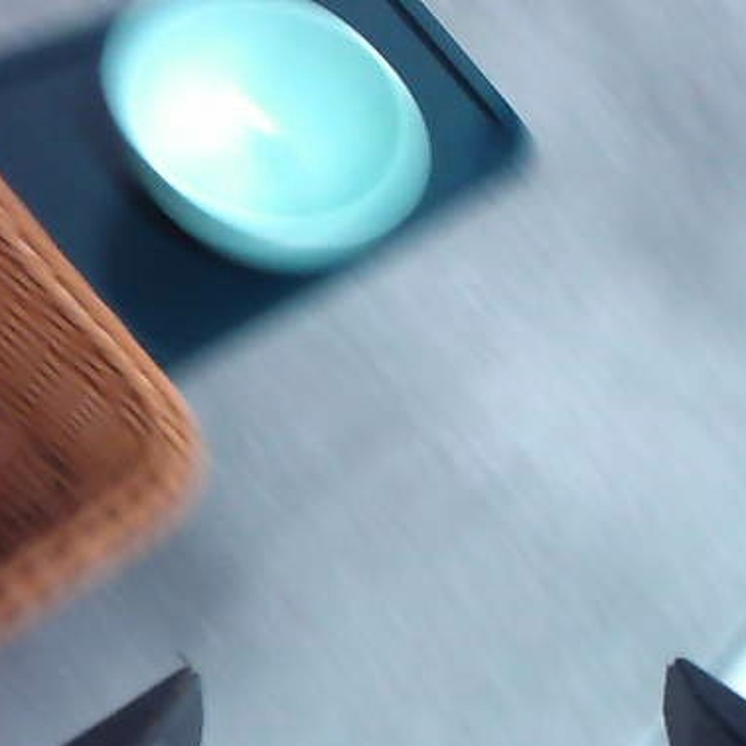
delta to the dark rectangular plate at column 34, row 109 (gripper frame):
left: 17.3 centimeters, up: 8.3 centimeters, forward: 30.9 centimeters
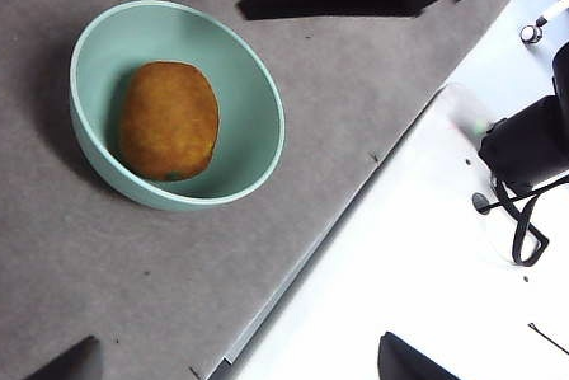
delta to the bowl at column 135, row 33 (gripper frame):
left: 6.2 centimeters, up: 5.1 centimeters, forward: 24.2 centimeters
